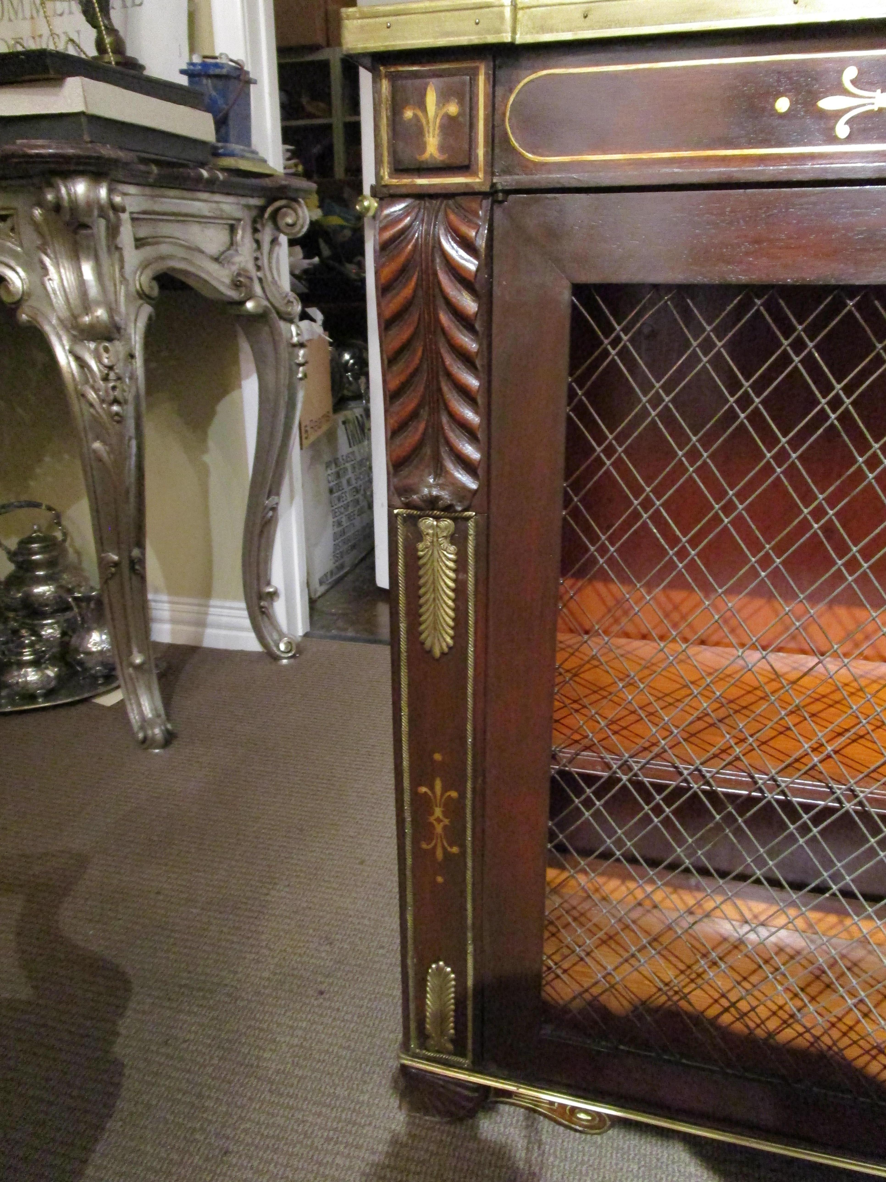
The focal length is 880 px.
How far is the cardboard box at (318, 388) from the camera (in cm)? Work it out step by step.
Edges: (320, 327), (312, 442)
True span: about 26.8 cm
Span in pixels = sqrt((320 - 312)^2 + (442 - 327)^2) = 115 px
Depth = focal length * true span / span in pixels = 880 * 26.8 / 115 = 205.1 cm
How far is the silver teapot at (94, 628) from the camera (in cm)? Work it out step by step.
Edges: (81, 589), (97, 677)
True span: about 17.4 cm
Span in pixels = sqrt((97 - 81)^2 + (677 - 589)^2) = 89 px
Depth = focal length * true span / span in pixels = 880 * 17.4 / 89 = 172.0 cm
